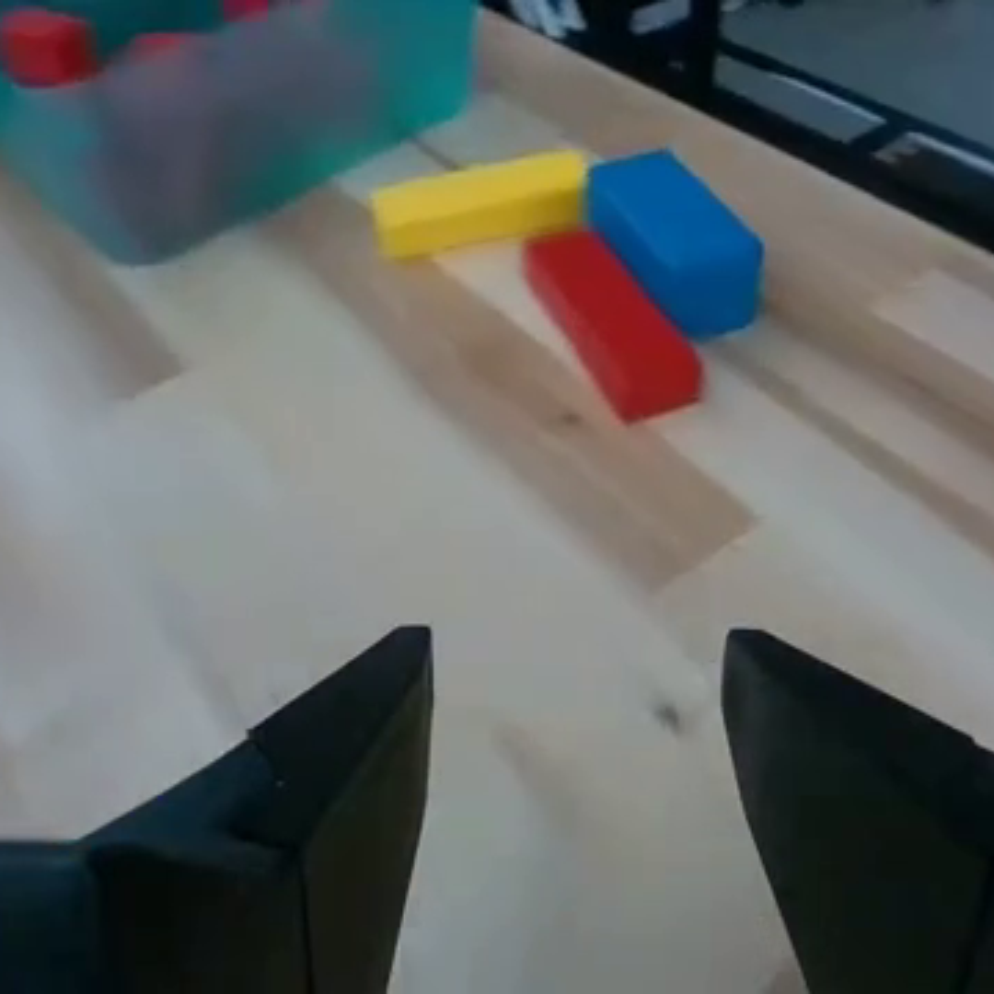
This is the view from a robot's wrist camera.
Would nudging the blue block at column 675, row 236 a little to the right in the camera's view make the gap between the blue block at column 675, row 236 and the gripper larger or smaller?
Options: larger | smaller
larger
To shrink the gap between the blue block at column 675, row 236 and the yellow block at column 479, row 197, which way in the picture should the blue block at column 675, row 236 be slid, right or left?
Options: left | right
left
